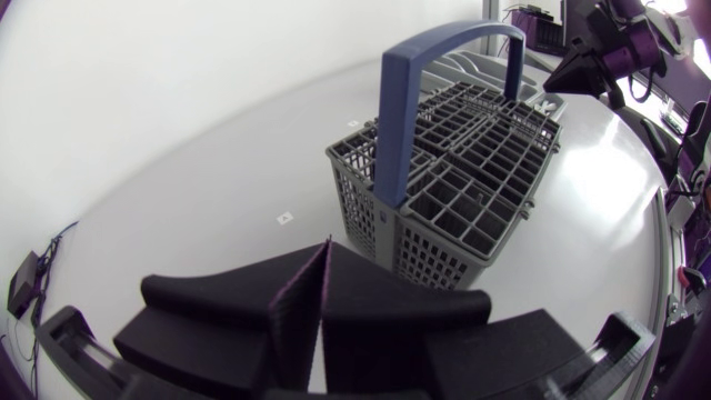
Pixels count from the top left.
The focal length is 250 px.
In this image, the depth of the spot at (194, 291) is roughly 3.9 cm.
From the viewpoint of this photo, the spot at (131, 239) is 30.5 cm away.
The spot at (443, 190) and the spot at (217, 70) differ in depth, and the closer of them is the spot at (443, 190).
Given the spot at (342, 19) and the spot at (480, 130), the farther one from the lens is the spot at (342, 19).
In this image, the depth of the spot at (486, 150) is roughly 18.1 cm.
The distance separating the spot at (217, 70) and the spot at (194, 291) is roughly 59.4 cm.
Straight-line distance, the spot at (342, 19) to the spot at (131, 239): 74.4 cm.
